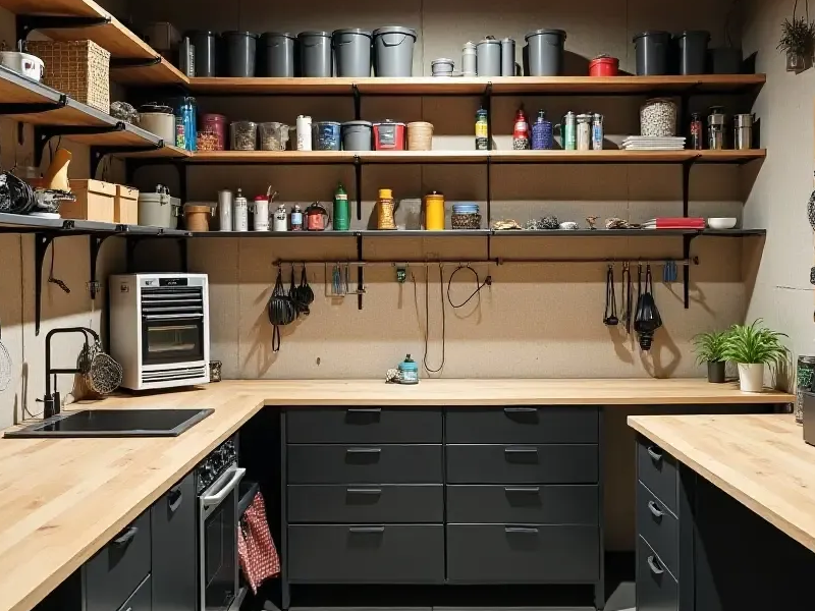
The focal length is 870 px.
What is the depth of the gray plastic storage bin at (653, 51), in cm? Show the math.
Edges: (651, 31), (651, 76)
Real size ~ 20.9 cm
Apparent size = 76 - 31 = 45 px
Distance from the camera = focal length * real size / apparent size = 870 * 20.9 / 45 = 404.1 cm
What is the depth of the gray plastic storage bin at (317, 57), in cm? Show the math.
Edges: (315, 31), (315, 77)
Real size ~ 21.5 cm
Apparent size = 77 - 31 = 46 px
Distance from the camera = focal length * real size / apparent size = 870 * 21.5 / 46 = 406.6 cm
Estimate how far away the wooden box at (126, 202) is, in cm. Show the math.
Edges: (127, 186), (126, 225)
Real size ~ 15.1 cm
Apparent size = sqrt((127 - 126)**2 + (225 - 186)**2) = 39 px
Distance from the camera = focal length * real size / apparent size = 870 * 15.1 / 39 = 336.8 cm
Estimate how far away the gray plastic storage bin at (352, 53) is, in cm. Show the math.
Edges: (352, 29), (353, 78)
Real size ~ 22.9 cm
Apparent size = sqrt((353 - 352)**2 + (78 - 29)**2) = 49 px
Distance from the camera = focal length * real size / apparent size = 870 * 22.9 / 49 = 406.6 cm
